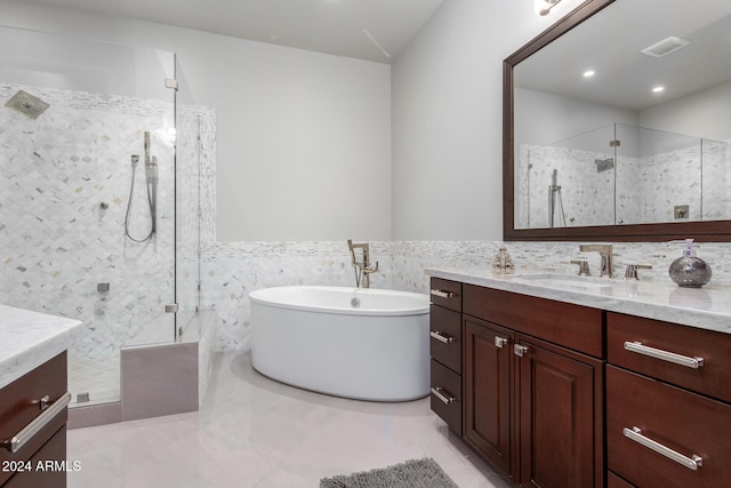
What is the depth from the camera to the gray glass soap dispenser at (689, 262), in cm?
121.8
